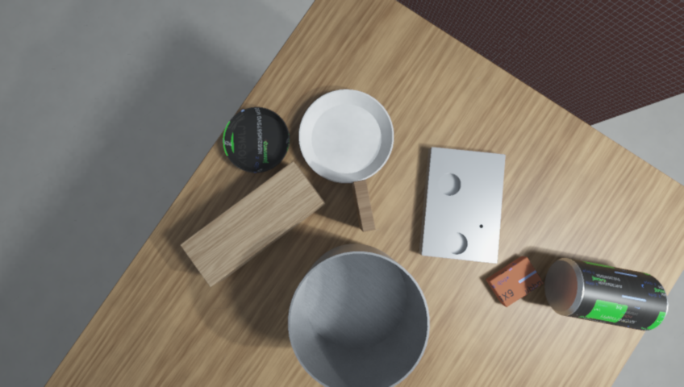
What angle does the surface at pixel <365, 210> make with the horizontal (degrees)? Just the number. 0
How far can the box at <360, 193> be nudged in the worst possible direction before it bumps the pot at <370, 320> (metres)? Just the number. 0.019
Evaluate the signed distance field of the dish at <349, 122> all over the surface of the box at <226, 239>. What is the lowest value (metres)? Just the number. 0.014
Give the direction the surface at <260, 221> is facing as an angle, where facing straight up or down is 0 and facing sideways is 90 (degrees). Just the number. 0
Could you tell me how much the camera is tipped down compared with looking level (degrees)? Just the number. 87
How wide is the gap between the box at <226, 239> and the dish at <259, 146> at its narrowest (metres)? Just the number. 0.016
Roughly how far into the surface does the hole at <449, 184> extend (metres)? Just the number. 0.009
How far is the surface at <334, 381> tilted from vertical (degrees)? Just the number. 0
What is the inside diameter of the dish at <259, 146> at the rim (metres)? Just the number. 0.091
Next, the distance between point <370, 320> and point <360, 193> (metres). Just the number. 0.191
